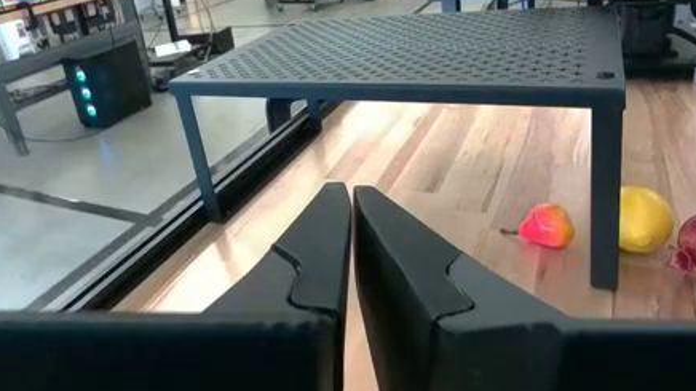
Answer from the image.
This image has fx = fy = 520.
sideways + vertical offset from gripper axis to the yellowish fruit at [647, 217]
right by 21.8 cm, then down by 11.9 cm

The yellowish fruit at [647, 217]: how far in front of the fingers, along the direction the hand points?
20.7 cm

